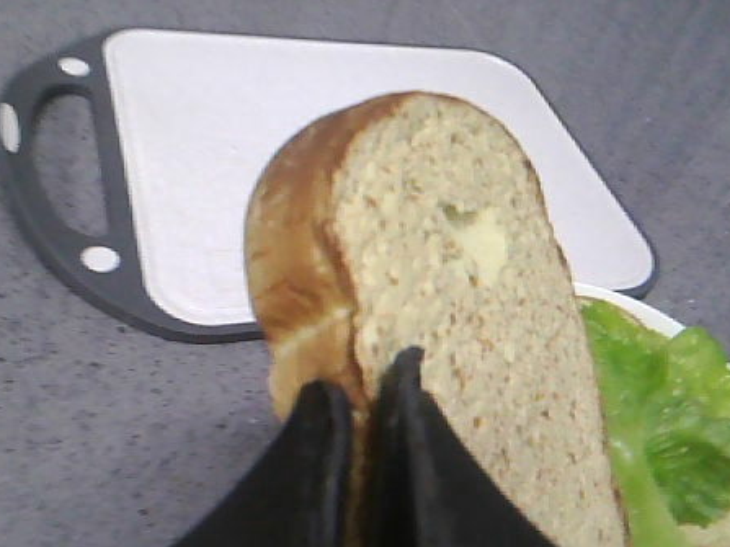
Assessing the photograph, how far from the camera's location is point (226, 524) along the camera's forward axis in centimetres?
8.1

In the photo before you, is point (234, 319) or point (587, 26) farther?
point (587, 26)

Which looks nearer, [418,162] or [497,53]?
[418,162]

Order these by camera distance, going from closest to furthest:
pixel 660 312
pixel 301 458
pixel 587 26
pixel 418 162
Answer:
pixel 301 458 → pixel 418 162 → pixel 660 312 → pixel 587 26

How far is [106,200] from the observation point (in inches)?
15.48

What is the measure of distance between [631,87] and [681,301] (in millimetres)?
237

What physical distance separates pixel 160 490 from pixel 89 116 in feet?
0.73

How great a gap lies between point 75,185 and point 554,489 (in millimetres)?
313

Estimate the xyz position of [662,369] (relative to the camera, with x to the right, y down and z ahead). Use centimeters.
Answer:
(13.8, 4.5, 37.1)

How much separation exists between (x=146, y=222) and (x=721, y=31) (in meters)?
0.62

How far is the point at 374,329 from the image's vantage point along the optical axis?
12.4 centimetres

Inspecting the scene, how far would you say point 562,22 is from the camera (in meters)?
0.69

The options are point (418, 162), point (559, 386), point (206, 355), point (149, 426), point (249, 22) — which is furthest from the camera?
point (249, 22)

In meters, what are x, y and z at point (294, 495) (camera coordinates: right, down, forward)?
(-0.008, 0.024, 0.087)

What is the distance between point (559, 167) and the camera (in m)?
0.52

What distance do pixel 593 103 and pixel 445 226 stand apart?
50.2 cm

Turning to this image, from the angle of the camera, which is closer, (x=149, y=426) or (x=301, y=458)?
(x=301, y=458)

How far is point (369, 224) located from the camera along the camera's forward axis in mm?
129

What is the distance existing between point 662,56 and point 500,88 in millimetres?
216

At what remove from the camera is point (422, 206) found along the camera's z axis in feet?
0.47

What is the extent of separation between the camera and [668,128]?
2.013 ft

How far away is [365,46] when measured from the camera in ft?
1.82

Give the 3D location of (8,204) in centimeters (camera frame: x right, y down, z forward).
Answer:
(-16.8, -3.2, 38.2)
